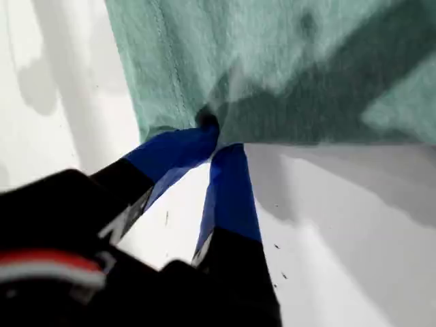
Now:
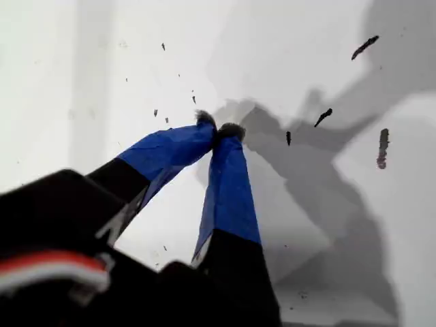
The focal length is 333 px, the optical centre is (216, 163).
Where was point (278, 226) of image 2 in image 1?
out of view
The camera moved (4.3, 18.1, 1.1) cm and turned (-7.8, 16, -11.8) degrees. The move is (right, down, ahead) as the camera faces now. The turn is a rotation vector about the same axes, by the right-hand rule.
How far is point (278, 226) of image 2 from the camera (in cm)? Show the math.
Same point in image 1: out of view, so can't triangulate
Estimated depth ≈ 18.3 cm
